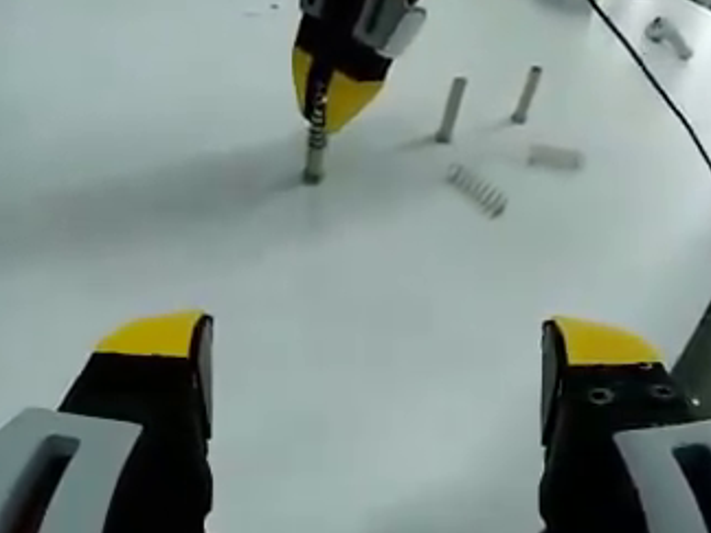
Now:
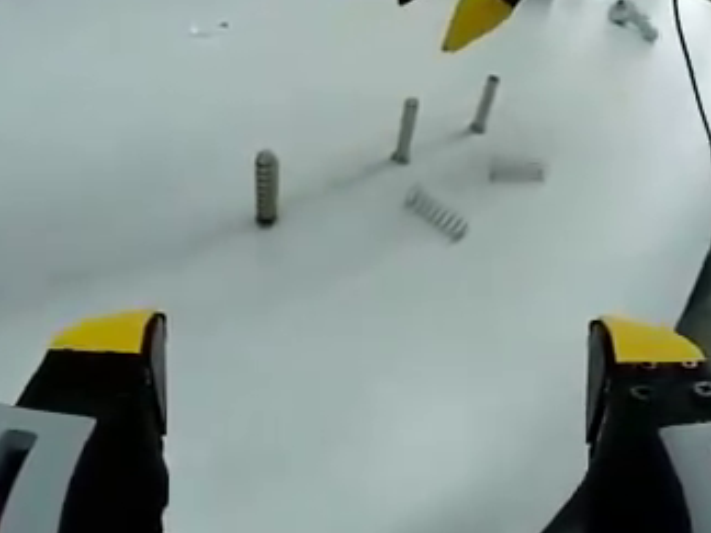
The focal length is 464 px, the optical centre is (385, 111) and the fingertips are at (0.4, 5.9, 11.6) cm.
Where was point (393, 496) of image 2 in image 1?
[423, 465]
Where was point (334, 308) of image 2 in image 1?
[375, 270]
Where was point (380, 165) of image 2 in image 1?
[424, 141]
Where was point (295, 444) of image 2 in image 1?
[330, 403]
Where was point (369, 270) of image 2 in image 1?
[411, 237]
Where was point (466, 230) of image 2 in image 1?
[506, 206]
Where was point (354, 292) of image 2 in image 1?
[395, 257]
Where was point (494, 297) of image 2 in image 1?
[531, 273]
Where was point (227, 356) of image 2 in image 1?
[266, 312]
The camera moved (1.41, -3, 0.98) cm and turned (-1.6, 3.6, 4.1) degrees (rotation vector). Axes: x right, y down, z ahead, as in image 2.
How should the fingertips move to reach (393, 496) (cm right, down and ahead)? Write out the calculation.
Same point in image 1: (423, 465)
Lens distortion: too large to triangulate
Depth by eye ≈ 16.5 cm
Right of the camera ≈ 0.4 cm
Down from the camera ≈ 18.4 cm
From the fingertips = (right, down, depth) - fingertips = (0.4, 18.4, 16.5) - (0.4, 5.9, 11.6) = (0.0, 12.5, 4.9) cm
Between the fingers? no
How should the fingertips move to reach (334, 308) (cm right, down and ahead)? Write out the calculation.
Same point in image 1: (375, 270)
Lens distortion: too large to triangulate
Depth by eye ≈ 26.1 cm
Right of the camera ≈ -3.0 cm
Down from the camera ≈ 11.9 cm
From the fingertips = (right, down, depth) - fingertips = (-3.0, 11.9, 26.1) - (0.4, 5.9, 11.6) = (-3.4, 6.0, 14.5) cm
Between the fingers? no
